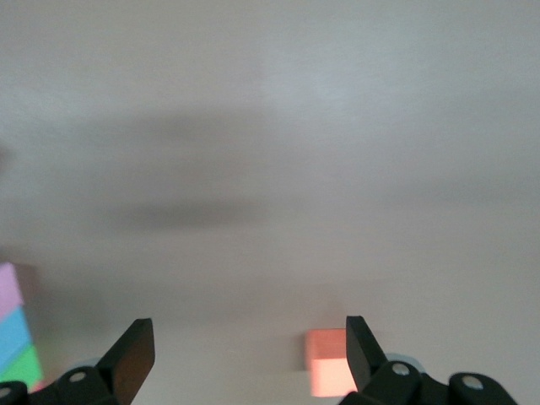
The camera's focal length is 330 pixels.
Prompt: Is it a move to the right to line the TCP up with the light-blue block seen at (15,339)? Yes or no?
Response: No

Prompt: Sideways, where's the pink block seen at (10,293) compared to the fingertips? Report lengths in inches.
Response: 12.8 inches left

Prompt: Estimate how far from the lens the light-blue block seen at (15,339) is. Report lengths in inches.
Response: Roughly 16.8 inches

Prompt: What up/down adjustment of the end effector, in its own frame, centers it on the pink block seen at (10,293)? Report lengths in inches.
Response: 3.3 inches down

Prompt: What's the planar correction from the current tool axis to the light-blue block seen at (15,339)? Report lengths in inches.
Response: 12.8 inches left; 5.9 inches down

